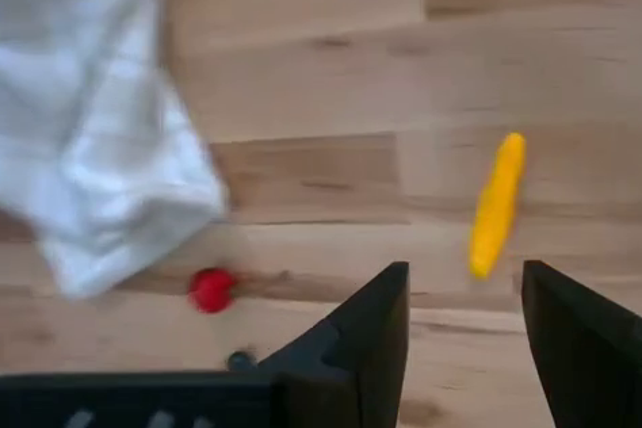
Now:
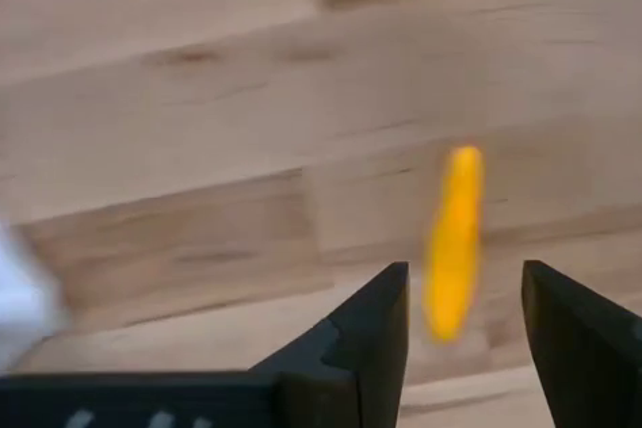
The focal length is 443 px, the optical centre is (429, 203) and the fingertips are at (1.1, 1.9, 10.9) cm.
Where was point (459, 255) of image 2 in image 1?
[498, 219]
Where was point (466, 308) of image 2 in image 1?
[498, 257]
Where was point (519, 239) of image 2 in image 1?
[554, 212]
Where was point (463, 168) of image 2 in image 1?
[511, 151]
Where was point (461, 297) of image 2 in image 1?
[495, 250]
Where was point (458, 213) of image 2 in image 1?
[504, 184]
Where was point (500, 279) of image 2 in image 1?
[530, 243]
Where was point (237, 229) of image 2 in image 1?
[345, 169]
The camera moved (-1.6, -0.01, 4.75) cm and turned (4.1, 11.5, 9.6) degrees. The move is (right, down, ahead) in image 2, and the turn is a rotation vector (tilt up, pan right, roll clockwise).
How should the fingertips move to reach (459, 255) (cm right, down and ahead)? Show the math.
In image 1: (498, 219)
Lens distortion: small
Corrected for the turn = (498, 219) rotated by (-4.1, -11.5, -9.6) degrees = (413, 246)
Parallax in x = 413 - 459 = -46 px
Pixels from centre = 413 - 429 = -16 px
Depth = (focal length * move right - pixels from centre * move ahead) / parallax = (443 * (-1.6) - (-16) * 4.75) / (-46) = (-708.8 - (-76)) / (-46) = -632.8 / (-46) = 13.8 cm
Right of the camera = (x - centre x) * depth / focal length = (459 - 429) * 13.8 / 443 = 0.9 cm
Down from the camera = (y - centre y) * depth / focal length = (255 - 203) * 13.8 / 443 = 1.6 cm
Offset = (right, down, depth) - fingertips = (0.9, 1.6, 13.8) - (1.1, 1.9, 10.9) = (-0.2, -0.3, 2.9) cm
Between the fingers? no
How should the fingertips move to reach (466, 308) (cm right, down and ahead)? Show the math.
In image 1: (498, 257)
Lens distortion: small
Corrected for the turn = (498, 257) rotated by (-4.1, -11.5, -9.6) degrees = (420, 284)
Parallax in x = 420 - 466 = -46 px
Pixels from centre = 420 - 429 = -9 px
Depth = (focal length * move right - pixels from centre * move ahead) / parallax = (443 * (-1.6) - (-9) * 4.75) / (-46) = (-708.8 - (-42.75)) / (-46) = -666.05 / (-46) = 14.5 cm
Right of the camera = (x - centre x) * depth / focal length = (466 - 429) * 14.5 / 443 = 1.2 cm
Down from the camera = (y - centre y) * depth / focal length = (308 - 203) * 14.5 / 443 = 3.4 cm
Offset = (right, down, depth) - fingertips = (1.2, 3.4, 14.5) - (1.1, 1.9, 10.9) = (0.1, 1.5, 3.6) cm
Between the fingers? no
